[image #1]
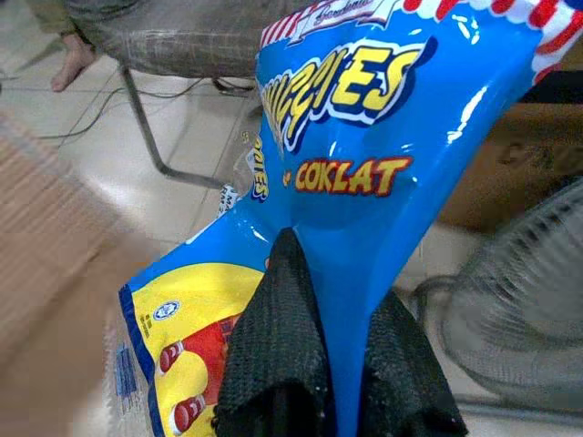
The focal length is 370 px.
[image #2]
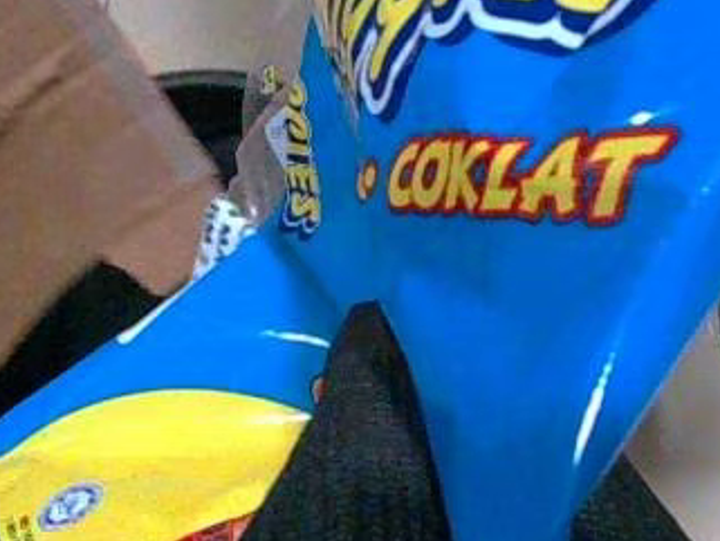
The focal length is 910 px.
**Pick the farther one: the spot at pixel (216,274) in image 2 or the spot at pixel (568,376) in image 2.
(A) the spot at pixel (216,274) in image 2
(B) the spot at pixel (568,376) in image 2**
A

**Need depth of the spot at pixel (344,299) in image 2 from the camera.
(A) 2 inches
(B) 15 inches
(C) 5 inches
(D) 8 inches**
C

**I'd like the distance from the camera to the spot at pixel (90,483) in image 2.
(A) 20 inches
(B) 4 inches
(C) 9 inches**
B

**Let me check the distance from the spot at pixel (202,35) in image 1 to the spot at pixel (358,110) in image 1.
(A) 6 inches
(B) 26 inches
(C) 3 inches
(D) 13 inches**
B

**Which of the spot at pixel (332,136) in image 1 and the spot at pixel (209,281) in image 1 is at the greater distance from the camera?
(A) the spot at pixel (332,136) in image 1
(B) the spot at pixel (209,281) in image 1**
B

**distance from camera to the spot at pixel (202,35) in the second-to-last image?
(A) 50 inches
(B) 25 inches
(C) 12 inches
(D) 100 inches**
B

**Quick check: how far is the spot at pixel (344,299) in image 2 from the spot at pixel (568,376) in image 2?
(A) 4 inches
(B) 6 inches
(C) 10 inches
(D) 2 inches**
D

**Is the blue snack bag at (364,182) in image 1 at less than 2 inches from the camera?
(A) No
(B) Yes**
A

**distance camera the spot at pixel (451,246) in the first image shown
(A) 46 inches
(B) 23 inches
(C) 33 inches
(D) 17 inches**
C

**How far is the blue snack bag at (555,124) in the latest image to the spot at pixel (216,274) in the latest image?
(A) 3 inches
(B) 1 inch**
A

